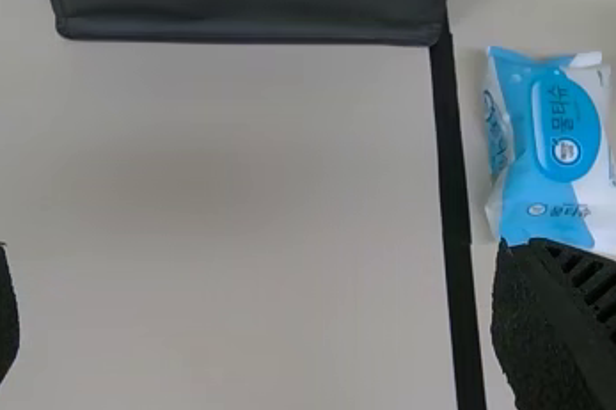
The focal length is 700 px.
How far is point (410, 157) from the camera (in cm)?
50.0
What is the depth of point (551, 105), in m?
0.452
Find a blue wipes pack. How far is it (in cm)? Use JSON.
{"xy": [558, 189], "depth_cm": 43.6}
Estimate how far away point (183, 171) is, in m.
0.491
